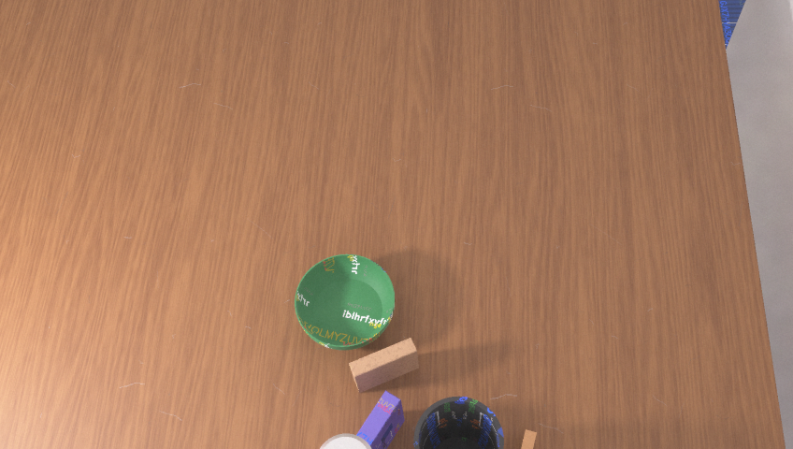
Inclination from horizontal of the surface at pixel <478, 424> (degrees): 87
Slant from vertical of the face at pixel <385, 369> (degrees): 1
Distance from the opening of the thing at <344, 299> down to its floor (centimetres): 3.2
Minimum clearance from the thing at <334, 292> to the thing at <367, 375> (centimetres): 2.0
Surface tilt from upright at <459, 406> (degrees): 1
